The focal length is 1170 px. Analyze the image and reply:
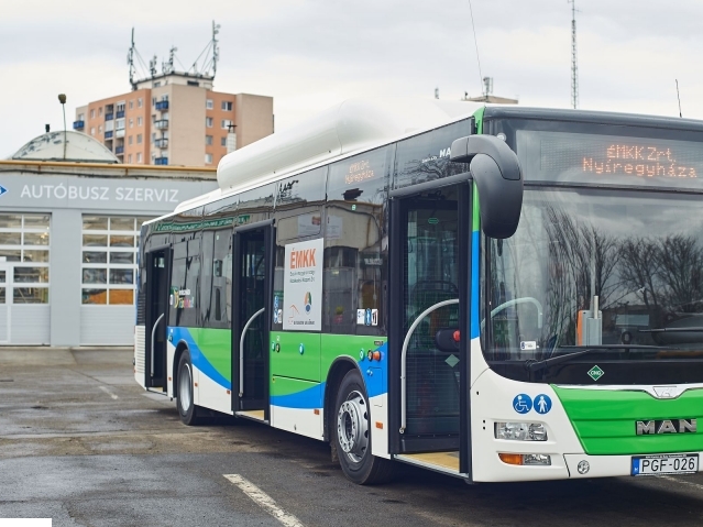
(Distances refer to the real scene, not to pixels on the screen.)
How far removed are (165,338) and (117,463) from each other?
18.1 feet

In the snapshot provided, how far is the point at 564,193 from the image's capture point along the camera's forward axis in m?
7.76

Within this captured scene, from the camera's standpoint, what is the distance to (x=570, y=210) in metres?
7.74

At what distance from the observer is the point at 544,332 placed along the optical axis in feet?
24.8

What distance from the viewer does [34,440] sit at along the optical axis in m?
13.2

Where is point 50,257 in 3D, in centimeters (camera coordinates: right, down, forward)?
(-918, -17, 3587)

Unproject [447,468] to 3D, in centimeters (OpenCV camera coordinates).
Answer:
(67, 143, 815)

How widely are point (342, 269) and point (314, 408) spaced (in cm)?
141

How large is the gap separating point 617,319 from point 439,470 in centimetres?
165

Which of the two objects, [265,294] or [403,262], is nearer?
[403,262]

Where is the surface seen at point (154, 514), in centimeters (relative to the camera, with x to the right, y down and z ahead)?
(-144, 183, 858)

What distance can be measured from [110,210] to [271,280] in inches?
997

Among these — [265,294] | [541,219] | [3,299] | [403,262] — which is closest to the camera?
[541,219]

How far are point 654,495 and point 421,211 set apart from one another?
10.0 feet

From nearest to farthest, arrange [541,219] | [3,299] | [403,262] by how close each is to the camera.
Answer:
[541,219]
[403,262]
[3,299]

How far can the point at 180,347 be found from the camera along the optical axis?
15657 millimetres

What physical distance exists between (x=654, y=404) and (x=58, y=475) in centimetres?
543

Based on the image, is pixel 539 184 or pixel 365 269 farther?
pixel 365 269

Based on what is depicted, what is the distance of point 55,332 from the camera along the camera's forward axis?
35.7 m

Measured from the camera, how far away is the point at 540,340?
7.56 m

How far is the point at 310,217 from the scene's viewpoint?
1103 centimetres

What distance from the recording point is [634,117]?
8.07 meters
